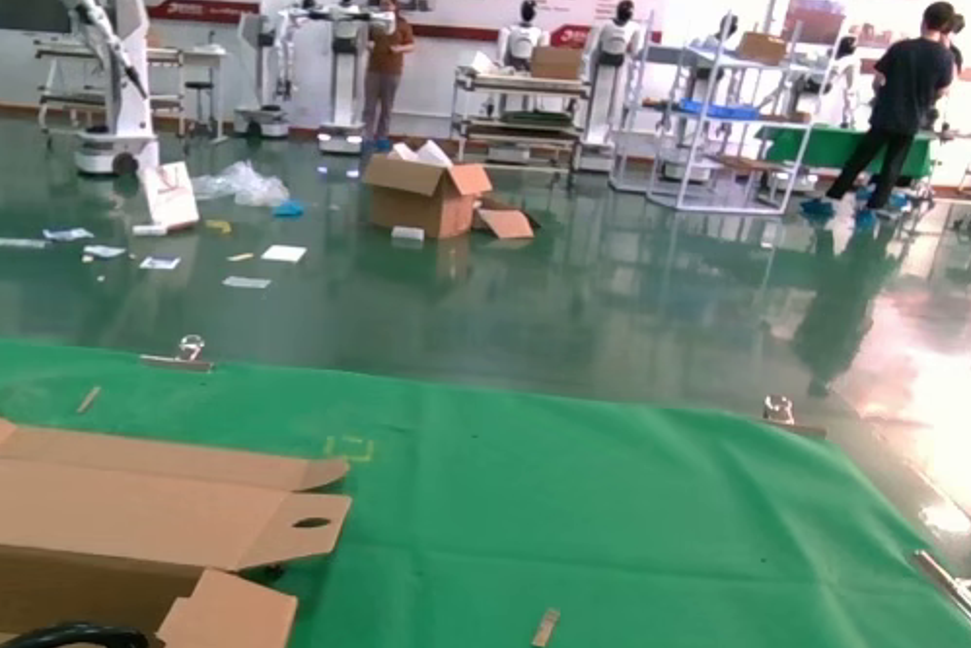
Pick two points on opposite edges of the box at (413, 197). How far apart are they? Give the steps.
Physical size ≈ 56.4 cm
Edges: (370, 193), (473, 203)
Size in the image = √((473 - 370)² + (203 - 193)²) = 103 px
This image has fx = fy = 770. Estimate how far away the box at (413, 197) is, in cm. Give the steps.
Distance = focal length · physical size / size in the image = 770 · 56.4 / 103 = 421.6 cm
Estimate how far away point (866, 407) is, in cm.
256.7
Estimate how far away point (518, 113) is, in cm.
530.2
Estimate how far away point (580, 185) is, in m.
5.296
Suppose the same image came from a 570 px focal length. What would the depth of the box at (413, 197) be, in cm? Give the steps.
Distance = focal length · physical size / size in the image = 570 · 56.4 / 103 = 312.1 cm
